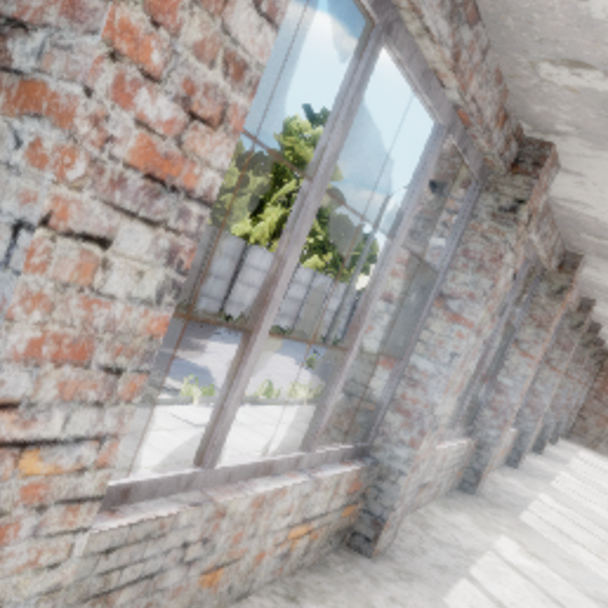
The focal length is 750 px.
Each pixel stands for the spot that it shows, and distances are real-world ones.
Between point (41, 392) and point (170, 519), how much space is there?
4.74 ft

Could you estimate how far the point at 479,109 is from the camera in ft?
14.7

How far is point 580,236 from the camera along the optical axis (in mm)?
8634

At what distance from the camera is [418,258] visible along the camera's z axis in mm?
5796

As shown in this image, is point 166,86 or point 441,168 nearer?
point 166,86

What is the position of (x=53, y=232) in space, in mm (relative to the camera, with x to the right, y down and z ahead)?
(-511, -143, 1471)

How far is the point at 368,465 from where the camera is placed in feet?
17.7

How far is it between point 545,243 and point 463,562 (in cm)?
342

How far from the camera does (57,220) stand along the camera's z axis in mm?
1472

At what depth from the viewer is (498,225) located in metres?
5.63

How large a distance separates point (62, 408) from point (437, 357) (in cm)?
423

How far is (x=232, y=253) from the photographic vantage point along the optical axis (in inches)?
1306

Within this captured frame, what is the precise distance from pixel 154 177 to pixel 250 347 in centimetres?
163

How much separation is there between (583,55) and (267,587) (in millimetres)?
3238

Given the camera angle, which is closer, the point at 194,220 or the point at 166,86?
the point at 166,86

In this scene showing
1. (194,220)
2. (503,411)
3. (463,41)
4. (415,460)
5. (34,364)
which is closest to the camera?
(34,364)

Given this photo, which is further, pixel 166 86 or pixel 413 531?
pixel 413 531

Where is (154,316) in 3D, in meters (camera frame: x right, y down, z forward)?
(-0.39, 0.04, 1.91)

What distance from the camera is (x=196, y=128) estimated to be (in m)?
1.79

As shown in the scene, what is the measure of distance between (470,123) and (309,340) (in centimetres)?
3854

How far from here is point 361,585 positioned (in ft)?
16.5

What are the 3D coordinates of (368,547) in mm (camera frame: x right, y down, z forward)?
(447, 1831, 5648)

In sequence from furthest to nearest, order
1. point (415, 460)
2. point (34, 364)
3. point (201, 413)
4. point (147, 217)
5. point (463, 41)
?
1. point (201, 413)
2. point (415, 460)
3. point (463, 41)
4. point (147, 217)
5. point (34, 364)
